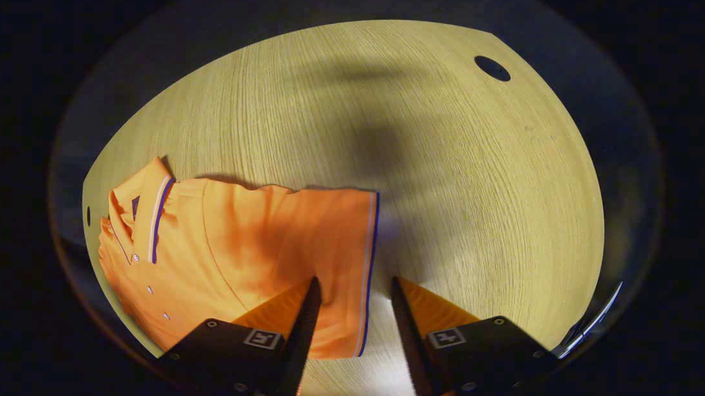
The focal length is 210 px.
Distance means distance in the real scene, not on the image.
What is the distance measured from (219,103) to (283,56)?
8.6 centimetres

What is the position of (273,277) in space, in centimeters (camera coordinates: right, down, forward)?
(-5.9, 6.8, 13.5)

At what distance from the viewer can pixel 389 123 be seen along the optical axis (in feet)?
0.48

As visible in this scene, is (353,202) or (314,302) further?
(353,202)

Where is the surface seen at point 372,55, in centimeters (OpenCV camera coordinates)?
(1.9, -15.7, 15.4)

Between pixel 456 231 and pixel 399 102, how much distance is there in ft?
0.39

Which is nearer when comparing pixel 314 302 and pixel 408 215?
pixel 314 302

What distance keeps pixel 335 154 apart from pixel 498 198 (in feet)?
0.43

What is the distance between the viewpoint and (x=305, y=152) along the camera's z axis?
14.5 cm

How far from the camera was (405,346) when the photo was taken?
0.08 metres

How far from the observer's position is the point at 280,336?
0.06 m

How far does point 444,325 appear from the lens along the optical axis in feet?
0.24

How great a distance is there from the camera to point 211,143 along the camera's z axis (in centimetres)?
15.0

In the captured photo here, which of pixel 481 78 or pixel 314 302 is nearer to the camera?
pixel 314 302

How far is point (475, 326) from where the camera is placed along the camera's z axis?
61 millimetres

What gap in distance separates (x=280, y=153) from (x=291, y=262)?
0.09 m

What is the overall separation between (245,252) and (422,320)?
0.432 feet

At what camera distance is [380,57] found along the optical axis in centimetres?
15.3

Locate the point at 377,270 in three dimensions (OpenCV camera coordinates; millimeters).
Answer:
(17, 57, 135)

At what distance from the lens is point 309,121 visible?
0.15 meters

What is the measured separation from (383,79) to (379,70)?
0.01 metres
